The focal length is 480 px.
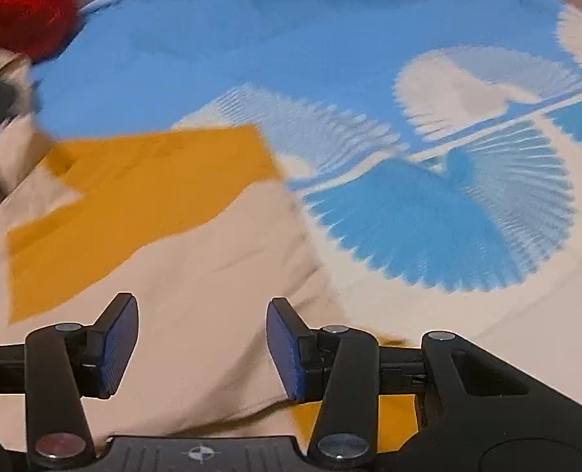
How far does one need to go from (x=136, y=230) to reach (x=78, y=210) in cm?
6.5

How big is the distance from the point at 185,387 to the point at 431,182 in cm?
26.2

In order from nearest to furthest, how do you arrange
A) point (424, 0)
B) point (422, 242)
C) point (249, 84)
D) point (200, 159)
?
point (422, 242) → point (200, 159) → point (249, 84) → point (424, 0)

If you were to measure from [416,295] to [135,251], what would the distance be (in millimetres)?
202

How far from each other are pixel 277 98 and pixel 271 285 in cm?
26.3

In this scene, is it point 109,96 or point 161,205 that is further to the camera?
point 109,96

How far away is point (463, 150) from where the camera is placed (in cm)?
42.5

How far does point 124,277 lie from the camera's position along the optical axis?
0.314 m

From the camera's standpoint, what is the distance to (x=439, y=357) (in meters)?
0.087

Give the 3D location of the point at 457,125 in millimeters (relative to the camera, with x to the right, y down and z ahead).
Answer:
(169, -105, 449)

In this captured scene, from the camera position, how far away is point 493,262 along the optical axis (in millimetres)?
339

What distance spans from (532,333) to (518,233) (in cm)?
9.1

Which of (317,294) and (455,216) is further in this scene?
(455,216)

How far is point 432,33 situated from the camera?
589 mm

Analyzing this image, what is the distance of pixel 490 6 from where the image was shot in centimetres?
63.9

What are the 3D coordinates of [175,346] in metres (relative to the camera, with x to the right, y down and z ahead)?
(-0.068, 0.067, 0.277)

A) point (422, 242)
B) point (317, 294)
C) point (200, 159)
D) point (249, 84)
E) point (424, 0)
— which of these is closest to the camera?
point (317, 294)

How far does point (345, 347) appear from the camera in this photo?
0.092 meters

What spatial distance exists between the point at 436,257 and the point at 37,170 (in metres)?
0.345

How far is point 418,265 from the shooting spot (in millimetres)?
343

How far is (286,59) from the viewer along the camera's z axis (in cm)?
55.0

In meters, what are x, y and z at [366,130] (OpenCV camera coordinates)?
(0.075, -0.100, 0.451)
